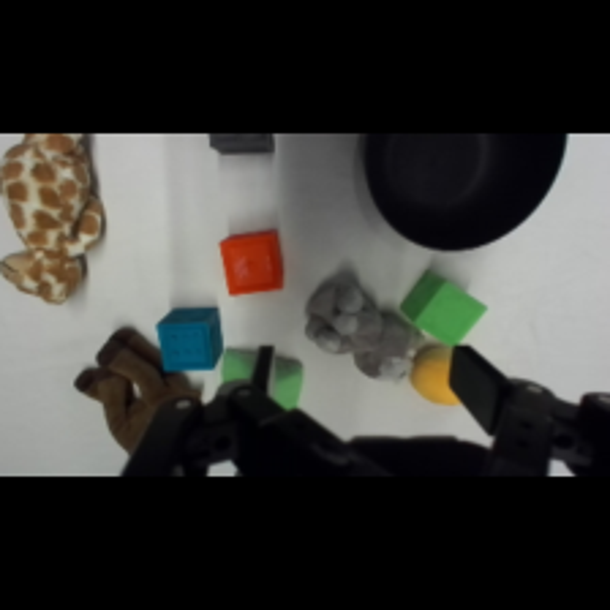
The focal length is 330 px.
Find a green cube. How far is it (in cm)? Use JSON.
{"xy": [434, 306], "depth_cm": 34.4}
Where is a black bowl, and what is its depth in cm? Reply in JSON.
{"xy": [439, 191], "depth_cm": 35.4}
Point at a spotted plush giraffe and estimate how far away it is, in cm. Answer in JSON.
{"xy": [44, 181], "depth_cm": 29.0}
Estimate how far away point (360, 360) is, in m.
0.375
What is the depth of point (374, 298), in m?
0.392
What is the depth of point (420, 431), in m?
0.451
